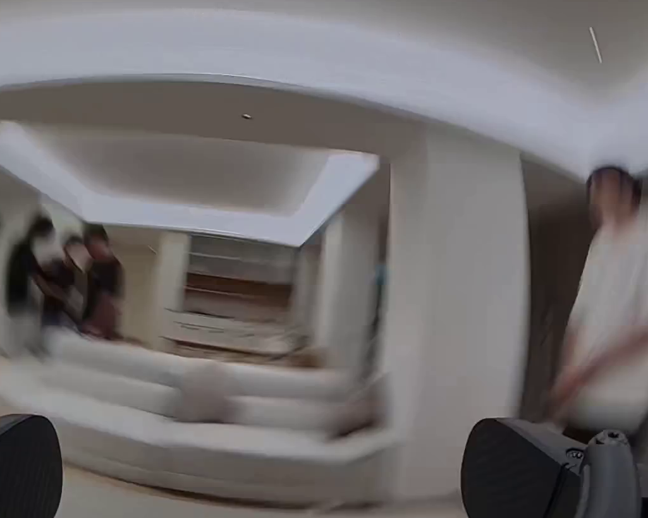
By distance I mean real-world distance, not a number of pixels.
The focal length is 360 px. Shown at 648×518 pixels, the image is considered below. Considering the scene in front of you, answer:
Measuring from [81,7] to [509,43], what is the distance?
2677mm

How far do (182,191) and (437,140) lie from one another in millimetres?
3895

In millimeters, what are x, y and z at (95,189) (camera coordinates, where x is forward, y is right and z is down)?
(4764, -3539, -1095)

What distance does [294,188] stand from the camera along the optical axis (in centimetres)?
465.4

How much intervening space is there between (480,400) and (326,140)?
2049 mm

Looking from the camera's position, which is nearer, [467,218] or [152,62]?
[152,62]

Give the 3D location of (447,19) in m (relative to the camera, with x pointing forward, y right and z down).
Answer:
(1.776, 0.798, -1.401)

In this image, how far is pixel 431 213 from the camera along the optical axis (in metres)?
2.125

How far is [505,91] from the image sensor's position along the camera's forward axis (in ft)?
7.610

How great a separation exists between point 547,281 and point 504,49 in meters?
2.546

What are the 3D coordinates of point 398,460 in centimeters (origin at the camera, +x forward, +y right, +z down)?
(195.0, 48.8, 121.3)

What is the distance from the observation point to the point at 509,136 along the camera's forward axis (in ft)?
7.463

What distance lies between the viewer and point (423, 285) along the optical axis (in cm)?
211.3

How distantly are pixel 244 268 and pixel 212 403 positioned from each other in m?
4.008

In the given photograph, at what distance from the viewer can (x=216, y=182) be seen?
4507 mm

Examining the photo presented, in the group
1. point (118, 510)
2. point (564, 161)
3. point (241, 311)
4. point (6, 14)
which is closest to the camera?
point (118, 510)

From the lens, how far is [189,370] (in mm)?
2289

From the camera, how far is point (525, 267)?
224.0 centimetres

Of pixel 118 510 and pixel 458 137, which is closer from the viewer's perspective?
pixel 118 510

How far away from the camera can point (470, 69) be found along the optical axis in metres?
2.184

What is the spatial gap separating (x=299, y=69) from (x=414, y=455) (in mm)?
2375

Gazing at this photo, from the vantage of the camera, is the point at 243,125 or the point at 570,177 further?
the point at 570,177

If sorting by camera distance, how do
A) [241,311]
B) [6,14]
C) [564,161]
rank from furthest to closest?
[241,311] → [564,161] → [6,14]
